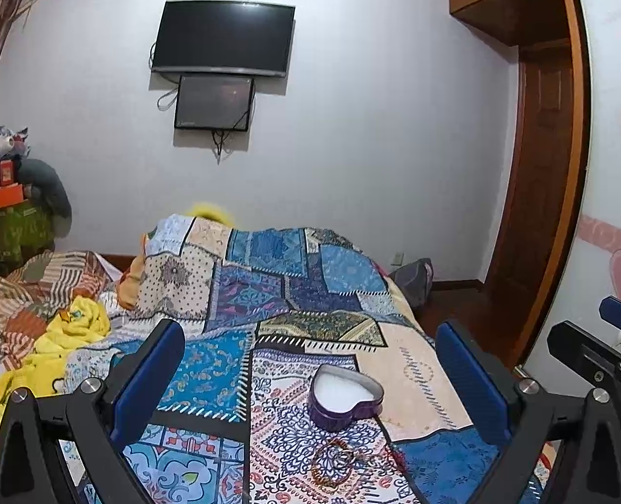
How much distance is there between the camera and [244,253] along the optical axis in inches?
36.49

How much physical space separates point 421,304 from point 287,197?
0.996 meters

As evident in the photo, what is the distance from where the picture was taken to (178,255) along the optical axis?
772 millimetres

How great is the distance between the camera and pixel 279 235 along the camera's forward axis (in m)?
1.016

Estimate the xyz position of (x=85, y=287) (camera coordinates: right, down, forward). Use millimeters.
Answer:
(-789, 138, 832)

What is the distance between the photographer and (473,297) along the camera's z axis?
206.6 cm

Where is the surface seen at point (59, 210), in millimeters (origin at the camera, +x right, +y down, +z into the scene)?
(-1470, -218, 1287)

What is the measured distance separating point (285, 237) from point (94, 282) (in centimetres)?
72.2

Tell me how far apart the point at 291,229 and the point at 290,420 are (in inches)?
30.61

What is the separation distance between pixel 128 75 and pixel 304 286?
4.877ft

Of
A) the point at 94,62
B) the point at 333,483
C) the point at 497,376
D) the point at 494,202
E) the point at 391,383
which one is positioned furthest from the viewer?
the point at 494,202

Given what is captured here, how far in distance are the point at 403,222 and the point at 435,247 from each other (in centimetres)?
35.4

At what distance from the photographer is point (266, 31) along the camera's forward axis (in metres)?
1.239

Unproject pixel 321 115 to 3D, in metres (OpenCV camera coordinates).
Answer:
(0.063, -0.753, 1.534)

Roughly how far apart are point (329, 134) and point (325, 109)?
0.473ft

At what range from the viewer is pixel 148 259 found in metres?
0.757

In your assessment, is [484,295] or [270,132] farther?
[484,295]

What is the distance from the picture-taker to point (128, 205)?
1468 millimetres

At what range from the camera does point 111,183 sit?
1.401 metres

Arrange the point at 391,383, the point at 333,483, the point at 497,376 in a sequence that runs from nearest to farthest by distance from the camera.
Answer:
1. the point at 497,376
2. the point at 333,483
3. the point at 391,383

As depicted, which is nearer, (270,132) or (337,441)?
(337,441)

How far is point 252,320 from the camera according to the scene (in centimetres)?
60.9

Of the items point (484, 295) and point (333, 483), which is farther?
point (484, 295)
